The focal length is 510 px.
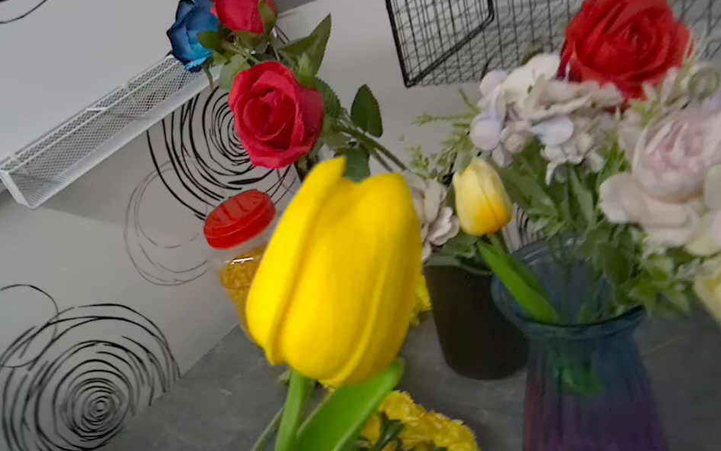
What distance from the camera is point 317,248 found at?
0.345ft

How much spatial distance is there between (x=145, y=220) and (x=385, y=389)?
75.5 cm

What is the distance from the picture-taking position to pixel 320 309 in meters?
0.104

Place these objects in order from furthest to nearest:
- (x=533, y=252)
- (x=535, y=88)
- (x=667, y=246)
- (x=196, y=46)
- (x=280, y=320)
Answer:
(x=196, y=46) > (x=533, y=252) > (x=535, y=88) > (x=667, y=246) > (x=280, y=320)

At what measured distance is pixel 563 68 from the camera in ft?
1.185

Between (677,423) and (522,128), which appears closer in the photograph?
(522,128)

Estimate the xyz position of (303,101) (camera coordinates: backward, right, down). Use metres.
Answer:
(-0.318, -0.037, -0.068)

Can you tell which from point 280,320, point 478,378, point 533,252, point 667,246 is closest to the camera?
point 280,320

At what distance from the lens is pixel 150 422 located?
28.10 inches

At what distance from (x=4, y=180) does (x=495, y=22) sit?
59.2cm

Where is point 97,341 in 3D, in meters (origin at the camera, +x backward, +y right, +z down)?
(-0.745, -0.423, 0.172)

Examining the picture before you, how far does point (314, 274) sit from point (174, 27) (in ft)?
1.477

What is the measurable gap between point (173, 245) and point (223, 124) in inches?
8.44

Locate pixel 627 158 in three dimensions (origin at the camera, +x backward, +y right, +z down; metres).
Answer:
(-0.317, 0.135, -0.030)

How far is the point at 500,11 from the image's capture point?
2.014 feet

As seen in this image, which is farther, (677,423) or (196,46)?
(677,423)

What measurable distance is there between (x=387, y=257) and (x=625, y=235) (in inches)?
9.99

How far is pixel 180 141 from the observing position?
0.826 m

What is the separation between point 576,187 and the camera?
14.78 inches

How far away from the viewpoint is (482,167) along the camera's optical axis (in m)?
0.356

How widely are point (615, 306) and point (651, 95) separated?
11.5 centimetres

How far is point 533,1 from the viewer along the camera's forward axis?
0.599 metres

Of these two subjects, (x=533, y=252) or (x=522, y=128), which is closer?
(x=522, y=128)
